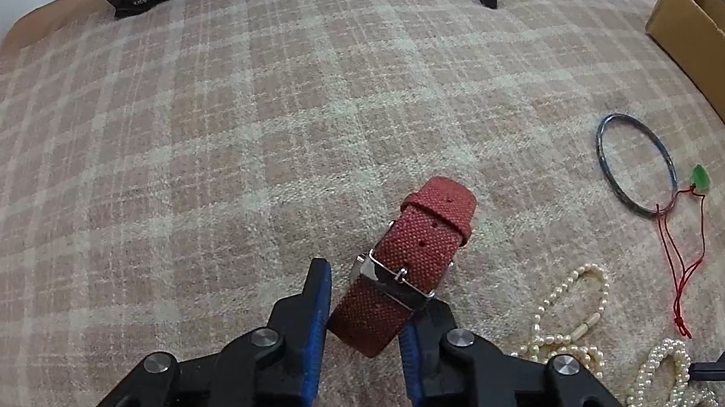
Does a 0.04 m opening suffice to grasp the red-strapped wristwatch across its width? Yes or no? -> yes
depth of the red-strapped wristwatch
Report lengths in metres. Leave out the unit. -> 0.088
